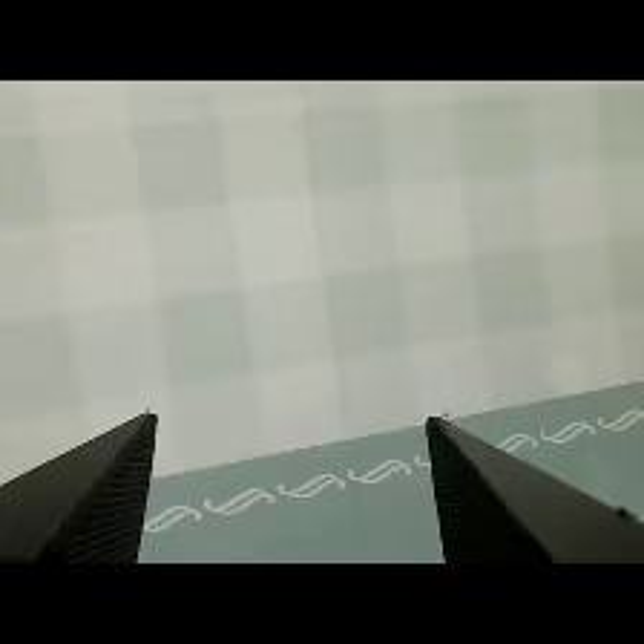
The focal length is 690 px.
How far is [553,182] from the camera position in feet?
1.169

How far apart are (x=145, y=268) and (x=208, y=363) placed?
0.168 feet

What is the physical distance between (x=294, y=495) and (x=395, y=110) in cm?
19.1

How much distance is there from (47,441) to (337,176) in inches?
7.02

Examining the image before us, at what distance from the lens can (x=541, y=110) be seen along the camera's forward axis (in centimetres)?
35.2

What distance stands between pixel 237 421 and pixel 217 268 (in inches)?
2.79

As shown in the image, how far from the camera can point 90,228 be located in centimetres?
30.2

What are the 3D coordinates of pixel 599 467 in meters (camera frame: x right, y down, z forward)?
(0.158, 0.071, 0.365)

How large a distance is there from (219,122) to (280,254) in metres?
0.066

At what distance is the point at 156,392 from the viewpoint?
311 millimetres

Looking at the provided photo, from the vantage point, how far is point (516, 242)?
0.352 metres

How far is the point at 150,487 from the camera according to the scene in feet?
1.020

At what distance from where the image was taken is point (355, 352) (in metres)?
0.333

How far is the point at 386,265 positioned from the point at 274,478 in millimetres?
115

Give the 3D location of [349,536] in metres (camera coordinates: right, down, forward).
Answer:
(0.024, 0.098, 0.333)

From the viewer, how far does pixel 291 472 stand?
0.326m

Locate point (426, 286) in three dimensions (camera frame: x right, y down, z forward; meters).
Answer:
(0.063, -0.023, 0.341)

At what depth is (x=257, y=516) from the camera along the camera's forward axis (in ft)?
1.059
